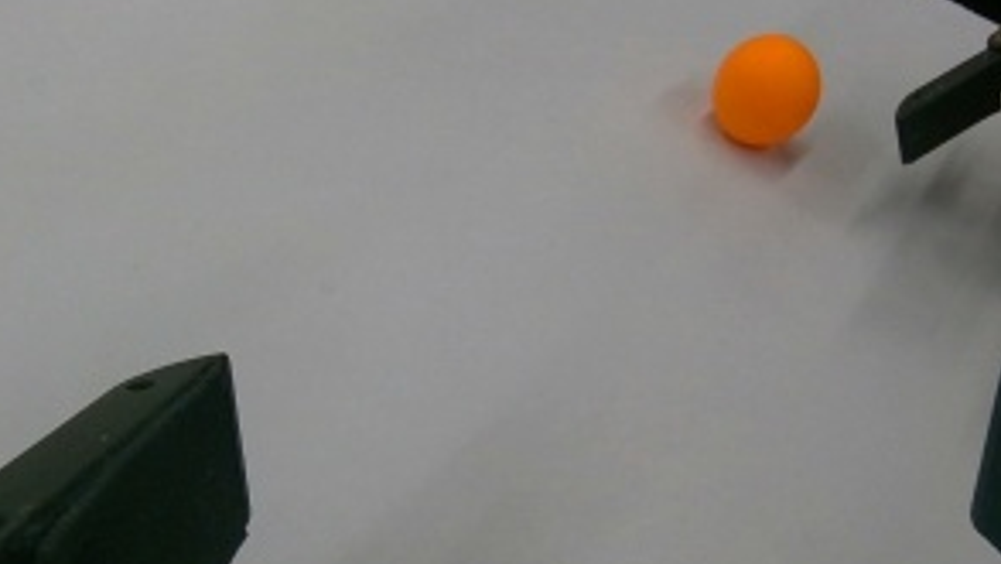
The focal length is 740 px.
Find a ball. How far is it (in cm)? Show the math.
Position in the image: (766, 87)
Edge pixels: (730, 57), (802, 129)
Apparent size = √((802 − 730)² + (129 − 57)²) = 102 px
Actual size ≈ 3.8 cm
Depth = focal length × actual size ÷ apparent size = 740 × 3.8 ÷ 102 = 27.6 cm
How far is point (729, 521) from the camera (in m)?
0.194
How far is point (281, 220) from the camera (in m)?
0.219
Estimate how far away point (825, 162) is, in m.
0.299
